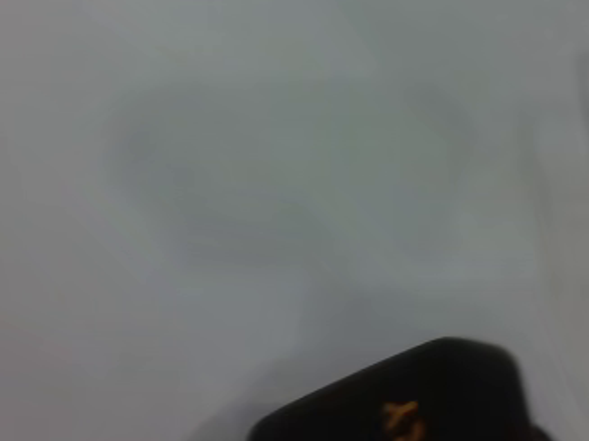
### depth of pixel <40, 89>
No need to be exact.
12 inches

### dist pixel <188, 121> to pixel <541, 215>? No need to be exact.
4 inches

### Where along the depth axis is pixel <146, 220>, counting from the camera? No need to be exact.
12 inches

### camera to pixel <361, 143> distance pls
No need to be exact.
13 inches

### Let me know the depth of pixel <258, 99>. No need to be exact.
12 inches

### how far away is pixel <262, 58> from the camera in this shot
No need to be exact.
13 inches

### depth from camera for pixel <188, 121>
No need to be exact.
12 inches

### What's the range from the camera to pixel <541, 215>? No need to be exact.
13 inches

